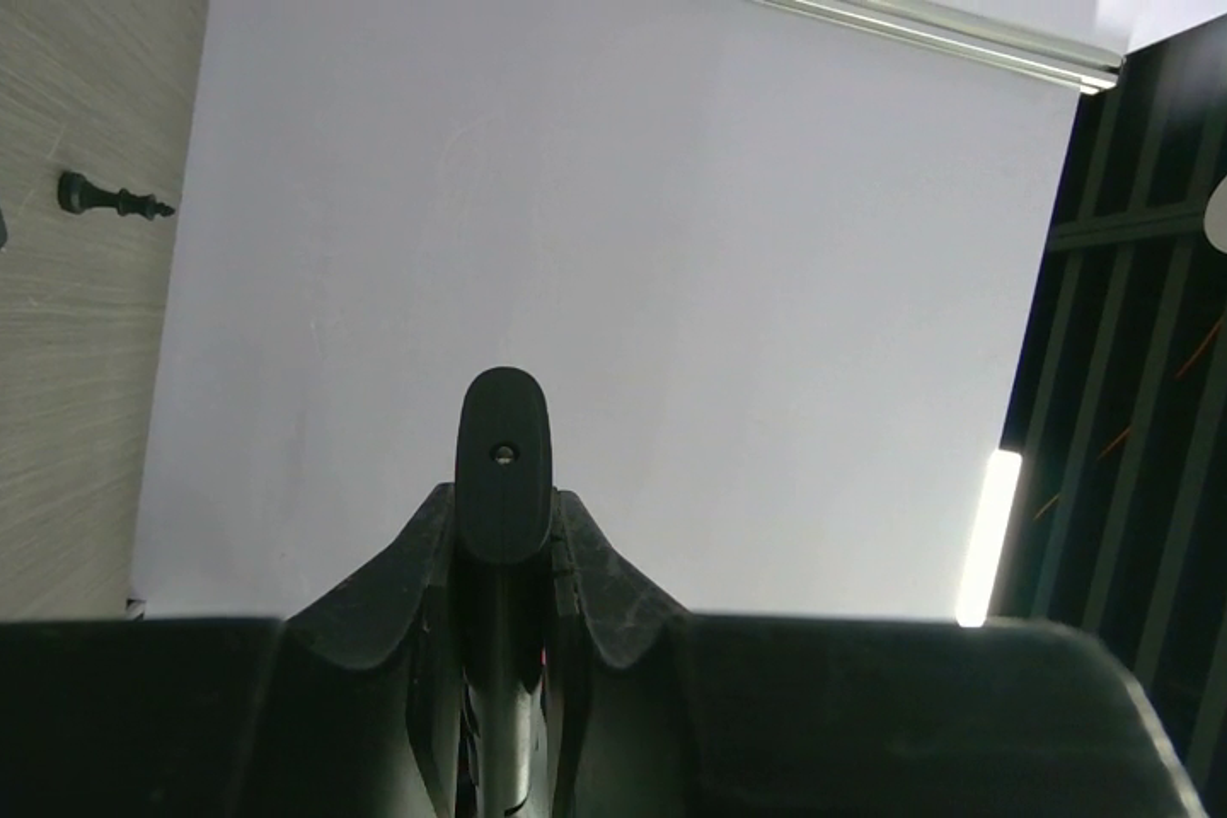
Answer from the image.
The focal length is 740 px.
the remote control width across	0.014 m.
